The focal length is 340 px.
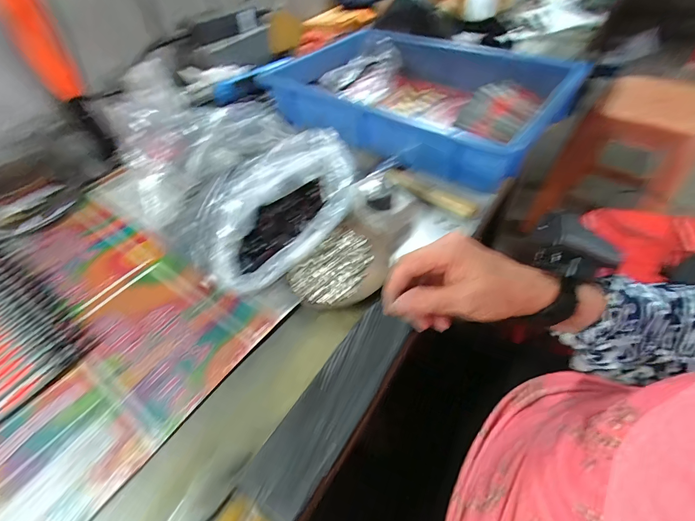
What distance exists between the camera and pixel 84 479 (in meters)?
0.251

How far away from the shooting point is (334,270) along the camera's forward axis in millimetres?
360

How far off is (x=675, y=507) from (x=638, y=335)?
0.153m

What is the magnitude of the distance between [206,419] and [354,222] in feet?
0.799

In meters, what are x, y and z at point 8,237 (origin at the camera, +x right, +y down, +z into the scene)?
(-0.439, -0.029, 0.440)

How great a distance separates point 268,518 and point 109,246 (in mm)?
370

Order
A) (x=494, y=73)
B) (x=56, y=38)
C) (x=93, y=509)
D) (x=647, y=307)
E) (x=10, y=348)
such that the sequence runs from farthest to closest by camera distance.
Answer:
(x=494, y=73), (x=56, y=38), (x=10, y=348), (x=647, y=307), (x=93, y=509)

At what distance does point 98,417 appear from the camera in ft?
0.916

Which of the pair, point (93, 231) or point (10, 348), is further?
point (93, 231)

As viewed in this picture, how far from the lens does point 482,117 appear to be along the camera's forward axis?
1.658 feet

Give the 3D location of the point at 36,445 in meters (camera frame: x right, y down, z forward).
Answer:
(-0.249, 0.148, 0.269)

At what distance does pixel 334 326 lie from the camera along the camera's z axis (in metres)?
0.314

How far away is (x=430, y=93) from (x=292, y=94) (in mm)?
270

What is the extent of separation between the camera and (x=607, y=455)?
0.204m

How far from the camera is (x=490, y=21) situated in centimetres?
71.7

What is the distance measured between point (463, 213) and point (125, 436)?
39.4 cm

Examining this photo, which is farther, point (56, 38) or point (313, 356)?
point (56, 38)

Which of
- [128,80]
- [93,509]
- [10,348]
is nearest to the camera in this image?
[93,509]

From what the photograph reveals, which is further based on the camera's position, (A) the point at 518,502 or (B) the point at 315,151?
(B) the point at 315,151

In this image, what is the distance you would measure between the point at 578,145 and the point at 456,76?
0.548m

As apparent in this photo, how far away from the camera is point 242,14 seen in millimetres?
646

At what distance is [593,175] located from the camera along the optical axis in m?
1.306

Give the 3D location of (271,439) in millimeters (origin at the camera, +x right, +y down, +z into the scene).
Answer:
(-58, 137, 257)
